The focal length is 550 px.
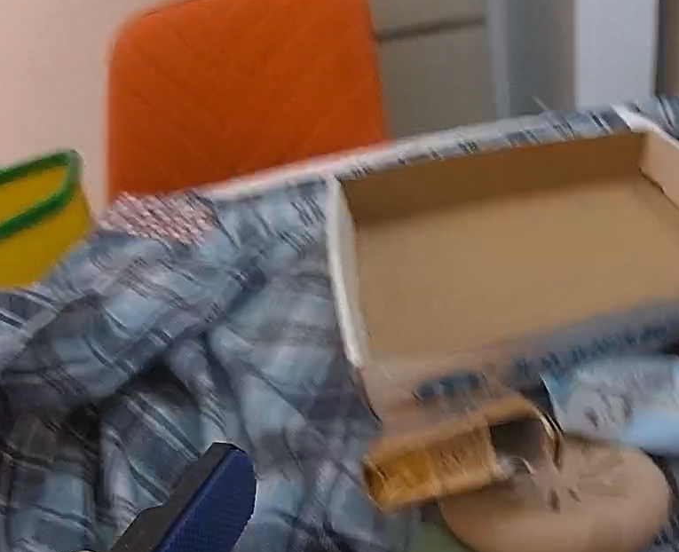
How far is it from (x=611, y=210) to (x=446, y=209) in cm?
11.8

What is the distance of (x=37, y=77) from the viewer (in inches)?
55.68

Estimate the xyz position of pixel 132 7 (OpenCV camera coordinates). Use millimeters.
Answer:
(-636, -748, 1356)

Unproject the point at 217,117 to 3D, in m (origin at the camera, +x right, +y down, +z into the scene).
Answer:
(-0.141, -0.172, 0.580)

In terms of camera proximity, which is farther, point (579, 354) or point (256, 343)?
point (256, 343)

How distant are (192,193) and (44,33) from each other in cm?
132.9

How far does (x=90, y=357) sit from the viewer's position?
10.16 inches

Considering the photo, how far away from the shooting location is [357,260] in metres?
0.355

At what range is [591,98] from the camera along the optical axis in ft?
4.022

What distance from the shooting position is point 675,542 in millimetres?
152

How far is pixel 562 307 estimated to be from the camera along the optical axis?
27.6 centimetres

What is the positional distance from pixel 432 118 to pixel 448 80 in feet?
0.302

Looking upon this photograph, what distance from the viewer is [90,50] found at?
55.14 inches

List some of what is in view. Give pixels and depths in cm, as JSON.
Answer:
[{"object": "empty cardboard box", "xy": [536, 249], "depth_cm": 32.2}, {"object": "light blue tissue pack", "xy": [643, 409], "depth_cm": 18.1}, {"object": "yellow bin", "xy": [17, 218], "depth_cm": 35.0}, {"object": "blue plaid shirt", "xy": [39, 374], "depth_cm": 22.2}, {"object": "round beige cat plush", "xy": [563, 511], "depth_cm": 15.5}, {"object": "orange chair", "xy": [243, 81], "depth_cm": 55.5}]

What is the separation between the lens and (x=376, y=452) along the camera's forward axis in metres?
0.153

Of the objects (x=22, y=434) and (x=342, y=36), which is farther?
(x=342, y=36)

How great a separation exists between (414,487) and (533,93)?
155.2cm

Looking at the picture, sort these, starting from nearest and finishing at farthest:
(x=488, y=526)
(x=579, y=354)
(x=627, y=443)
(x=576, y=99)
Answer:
(x=488, y=526)
(x=627, y=443)
(x=579, y=354)
(x=576, y=99)
